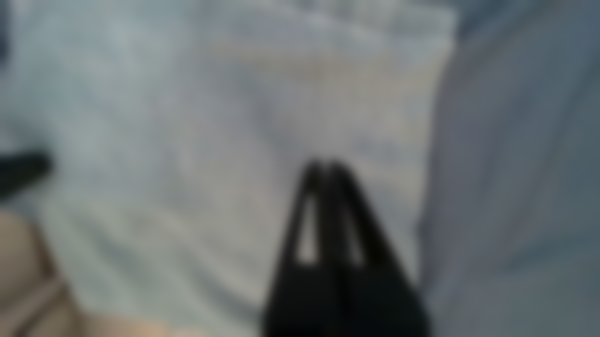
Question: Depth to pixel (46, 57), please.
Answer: 17.4 centimetres

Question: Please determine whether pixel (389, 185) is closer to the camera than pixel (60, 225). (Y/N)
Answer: Y

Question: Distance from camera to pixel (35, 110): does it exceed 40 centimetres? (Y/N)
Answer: N

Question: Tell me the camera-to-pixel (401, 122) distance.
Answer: 17.5 centimetres

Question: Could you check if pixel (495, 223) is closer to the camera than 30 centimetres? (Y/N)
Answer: Y

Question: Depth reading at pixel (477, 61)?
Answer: 16.3 centimetres

